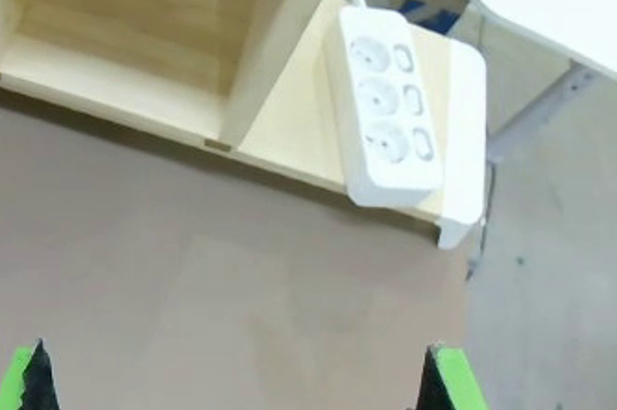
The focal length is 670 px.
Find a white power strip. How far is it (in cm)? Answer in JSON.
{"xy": [385, 96], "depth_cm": 53.9}
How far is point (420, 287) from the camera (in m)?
0.576
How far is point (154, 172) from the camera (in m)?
0.567
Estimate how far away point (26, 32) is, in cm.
51.5
